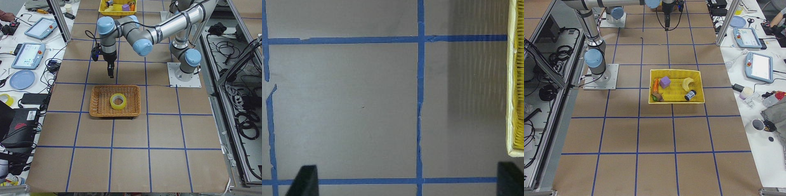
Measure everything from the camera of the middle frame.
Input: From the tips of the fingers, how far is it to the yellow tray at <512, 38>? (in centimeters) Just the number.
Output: 29.0
